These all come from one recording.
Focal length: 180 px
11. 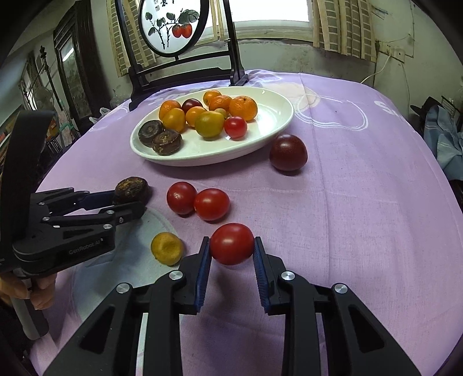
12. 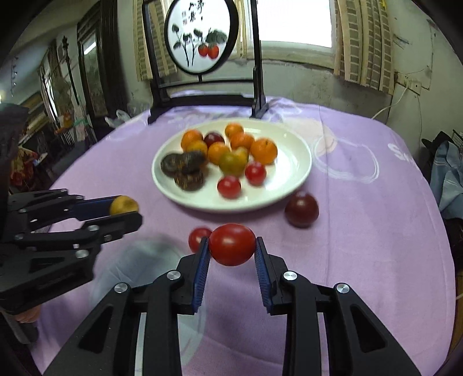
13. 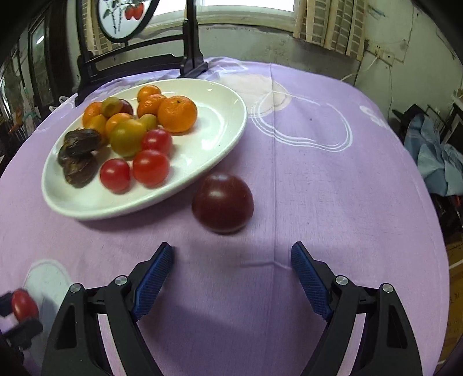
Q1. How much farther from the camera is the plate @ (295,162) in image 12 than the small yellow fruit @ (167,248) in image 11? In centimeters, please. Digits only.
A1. 14.6

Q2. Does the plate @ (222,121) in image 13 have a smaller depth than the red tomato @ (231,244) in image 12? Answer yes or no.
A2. no

